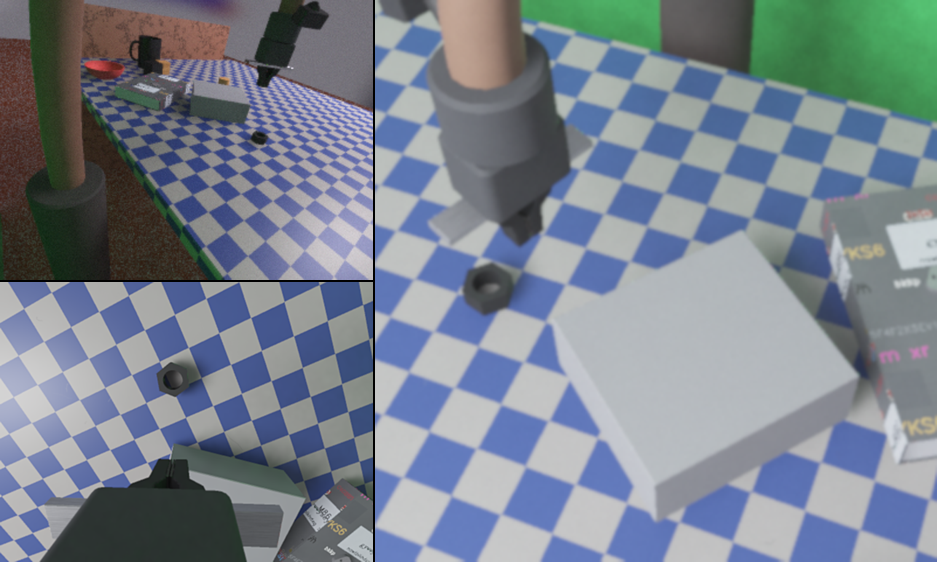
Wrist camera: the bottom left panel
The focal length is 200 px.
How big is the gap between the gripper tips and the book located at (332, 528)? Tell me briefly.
About 24.3 cm from the book located at (332, 528).
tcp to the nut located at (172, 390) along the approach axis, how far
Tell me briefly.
About 9.6 cm along the axis.
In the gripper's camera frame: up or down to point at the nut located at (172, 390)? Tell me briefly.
Nudge it up.
